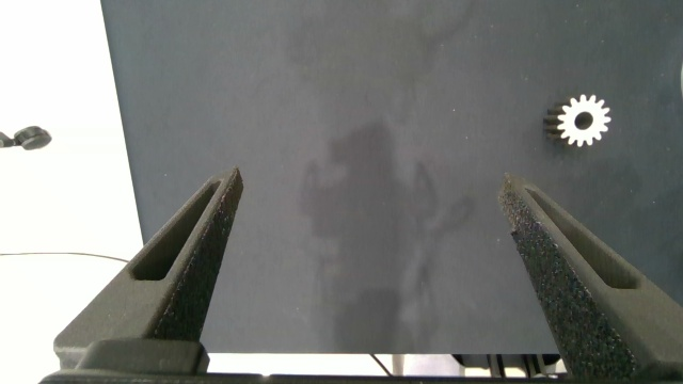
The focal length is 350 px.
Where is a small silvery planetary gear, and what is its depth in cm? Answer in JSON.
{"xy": [577, 118], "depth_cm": 29.3}
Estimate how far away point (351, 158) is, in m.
0.33
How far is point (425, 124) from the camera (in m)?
0.32
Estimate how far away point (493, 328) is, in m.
0.35
